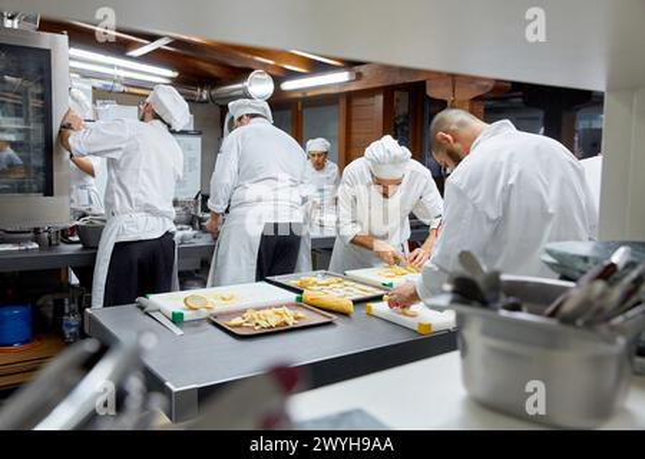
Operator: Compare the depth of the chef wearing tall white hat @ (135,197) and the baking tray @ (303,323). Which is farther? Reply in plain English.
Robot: The chef wearing tall white hat is the farther one.
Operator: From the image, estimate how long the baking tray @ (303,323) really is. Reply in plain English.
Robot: It measures roughly 47 centimeters.
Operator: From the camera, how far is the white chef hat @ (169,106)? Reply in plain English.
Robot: I'd say 432 centimeters.
